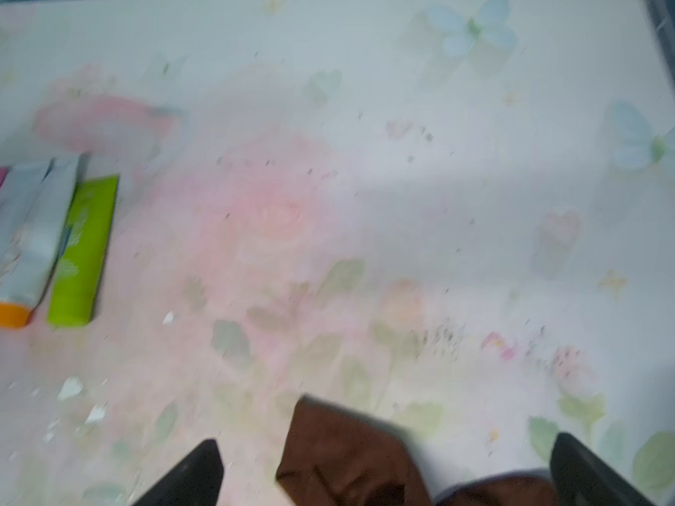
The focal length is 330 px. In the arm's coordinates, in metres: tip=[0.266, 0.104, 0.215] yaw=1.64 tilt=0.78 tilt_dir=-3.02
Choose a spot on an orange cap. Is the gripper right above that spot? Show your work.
Orange cap: pixel (4, 314)
Spot straight below the gripper: (388, 398)
Offset right in the picture ≈ -0.362 m
Offset up in the picture ≈ 0.066 m
Picture right, in the arm's axes = (cos(yaw), sin(yaw)) = (cos(1.64), sin(1.64)) = (-0.069, 0.998)
Picture up, in the arm's axes = (-sin(yaw), cos(yaw)) = (-0.998, -0.069)
Move = offset right × picture right + offset up × picture up = -0.362 × (-0.069, 0.998) + 0.066 × (-0.998, -0.069) = (-0.041, -0.366) m
New position = tip + move = (0.266, 0.104) + (-0.041, -0.366) = (0.225, -0.262) m
Length of the move = √((-0.041)² + (-0.366)²) = 0.368 m
Lined up (within 0.02 m)? 0.368 ≥ 0.02, so no
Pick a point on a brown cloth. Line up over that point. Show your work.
Brown cloth: pixel (348, 475)
Spot straight below the gripper: (388, 398)
Offset right in the picture ≈ -0.035 m
Offset up in the picture ≈ -0.056 m
Picture right, in the arm's axes = (cos(yaw), sin(yaw)) = (cos(1.64), sin(1.64)) = (-0.069, 0.998)
Picture up, in the arm's axes = (-sin(yaw), cos(yaw)) = (-0.998, -0.069)
Move = offset right × picture right + offset up × picture up = -0.035 × (-0.069, 0.998) + (-0.056) × (-0.998, -0.069) = (0.058, -0.031) m
New position = tip + move = (0.266, 0.104) + (0.058, -0.031) = (0.324, 0.073) m
Length of the move = √(0.058² + (-0.031)²) = 0.066 m
Already lined up (within 0.02 m)? 0.066 ≥ 0.02, so no
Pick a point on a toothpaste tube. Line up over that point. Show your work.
Toothpaste tube: pixel (18, 287)
Spot straight below the gripper: (388, 398)
Offset right in the picture ≈ -0.357 m
Offset up in the picture ≈ 0.091 m
Picture right, in the arm's axes = (cos(yaw), sin(yaw)) = (cos(1.64), sin(1.64)) = (-0.069, 0.998)
Picture up, in the arm's axes = (-sin(yaw), cos(yaw)) = (-0.998, -0.069)
Move = offset right × picture right + offset up × picture up = -0.357 × (-0.069, 0.998) + 0.091 × (-0.998, -0.069) = (-0.066, -0.363) m
New position = tip + move = (0.266, 0.104) + (-0.066, -0.363) = (0.200, -0.259) m
Length of the move = √((-0.066)² + (-0.363)²) = 0.369 m
Already lined up (within 0.02 m)? 0.369 ≥ 0.02, so no
